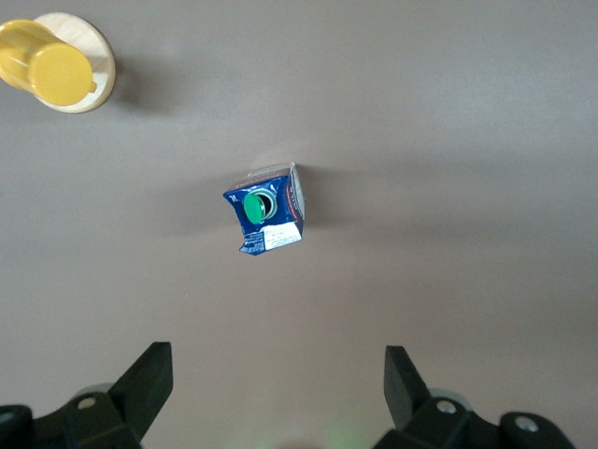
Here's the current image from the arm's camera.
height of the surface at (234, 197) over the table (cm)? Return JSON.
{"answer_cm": 18.5}
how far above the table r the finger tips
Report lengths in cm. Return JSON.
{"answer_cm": 41.9}
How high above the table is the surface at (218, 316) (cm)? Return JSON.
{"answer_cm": 0.0}
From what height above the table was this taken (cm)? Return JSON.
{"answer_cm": 56.2}
